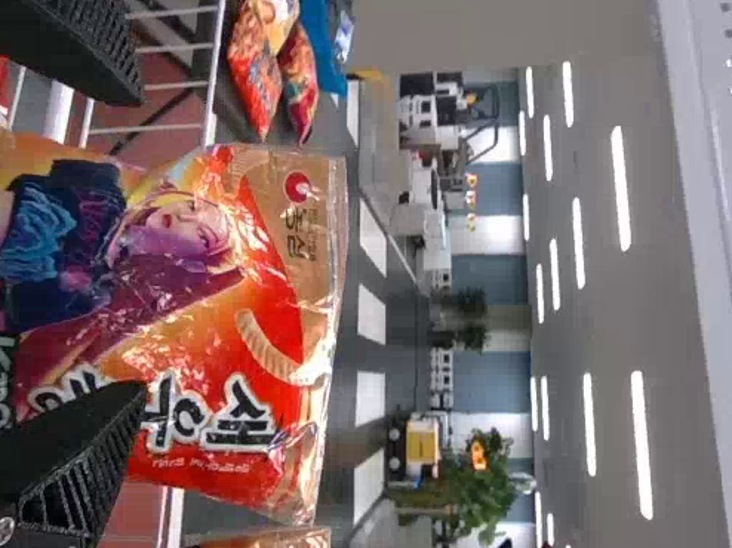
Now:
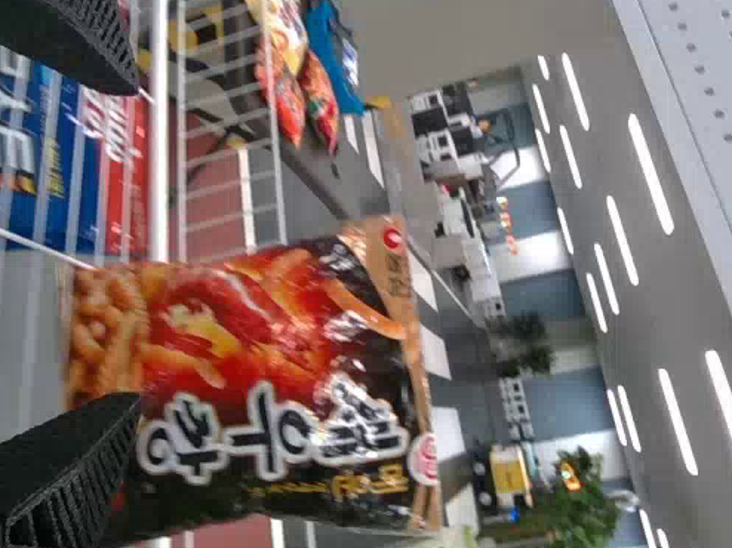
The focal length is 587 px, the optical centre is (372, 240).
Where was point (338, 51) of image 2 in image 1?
[333, 24]
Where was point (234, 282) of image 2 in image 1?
out of view
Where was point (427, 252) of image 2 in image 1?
[387, 217]
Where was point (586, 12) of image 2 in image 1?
[601, 28]
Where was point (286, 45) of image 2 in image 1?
[272, 18]
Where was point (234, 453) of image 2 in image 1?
out of view
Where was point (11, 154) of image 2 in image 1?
out of view
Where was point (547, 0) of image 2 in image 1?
[565, 8]
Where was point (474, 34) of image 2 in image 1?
[482, 26]
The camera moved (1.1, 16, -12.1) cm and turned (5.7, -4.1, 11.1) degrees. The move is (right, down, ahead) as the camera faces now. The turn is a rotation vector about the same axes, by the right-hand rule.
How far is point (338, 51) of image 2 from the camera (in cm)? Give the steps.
Match in image 1: (333, 24)
Lens distortion: small
Corrected for the turn = (333, 24) rotated by (-5.7, 4.1, -11.1) degrees = (341, 96)
Shift in y = 96 - 51 = 45 px
Pixels from centre = 96 - 240 = -144 px
Depth = (focal length · move down - pixels from centre · move ahead) / shift = (587 · 16 - (-144) · (-12.1)) / 45 = (9392 - 1742.4) / 45 = 7649.6 / 45 = 170.0 cm
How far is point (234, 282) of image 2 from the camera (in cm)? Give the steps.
Match in image 1: out of view, so can't triangulate
Estimated depth ≈ 30.4 cm
